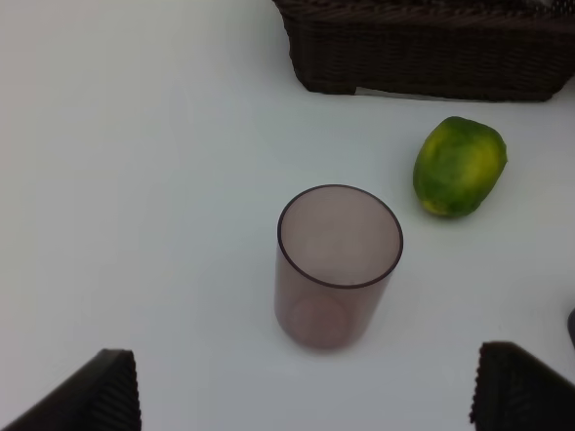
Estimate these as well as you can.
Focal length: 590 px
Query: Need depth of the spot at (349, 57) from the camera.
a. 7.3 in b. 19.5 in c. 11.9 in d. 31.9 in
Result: b
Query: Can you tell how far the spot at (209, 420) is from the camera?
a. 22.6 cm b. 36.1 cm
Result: b
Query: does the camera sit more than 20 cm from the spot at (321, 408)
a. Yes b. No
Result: a
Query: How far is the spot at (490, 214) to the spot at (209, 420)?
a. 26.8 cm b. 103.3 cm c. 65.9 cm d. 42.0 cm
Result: a
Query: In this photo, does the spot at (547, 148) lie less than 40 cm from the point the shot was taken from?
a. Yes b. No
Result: b
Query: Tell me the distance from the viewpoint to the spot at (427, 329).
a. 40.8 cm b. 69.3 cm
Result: a
